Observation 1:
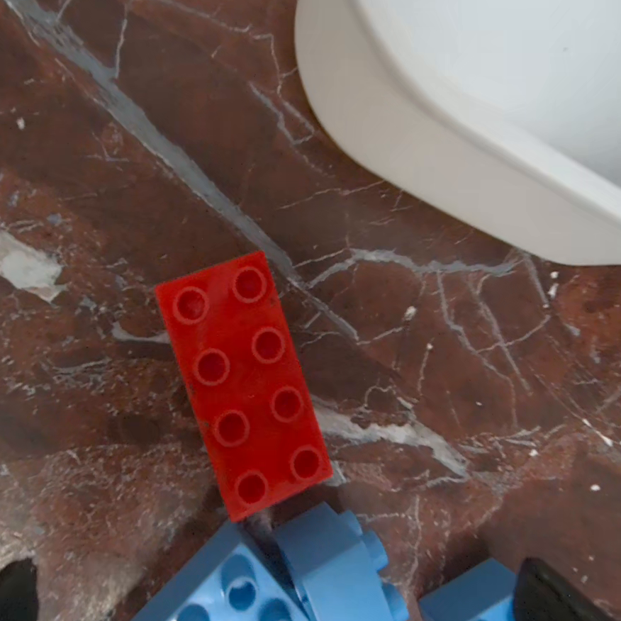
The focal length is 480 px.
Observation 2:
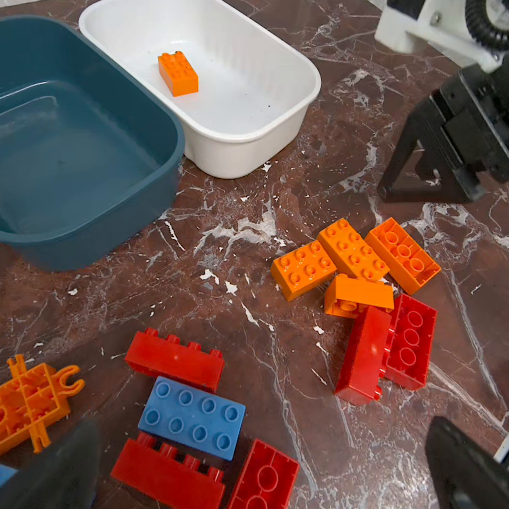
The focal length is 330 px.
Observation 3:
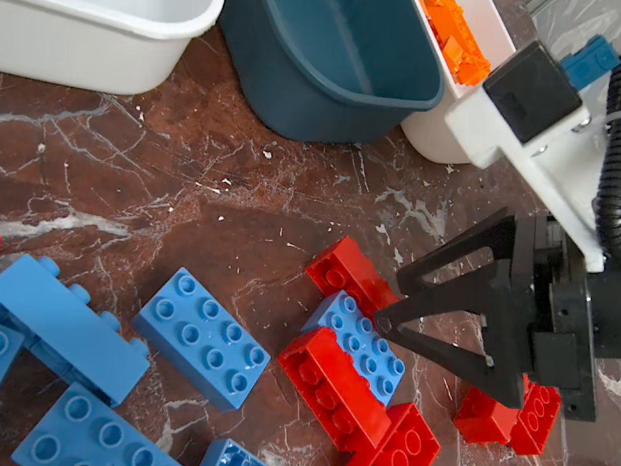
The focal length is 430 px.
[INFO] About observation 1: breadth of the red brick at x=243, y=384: 0.032 m.
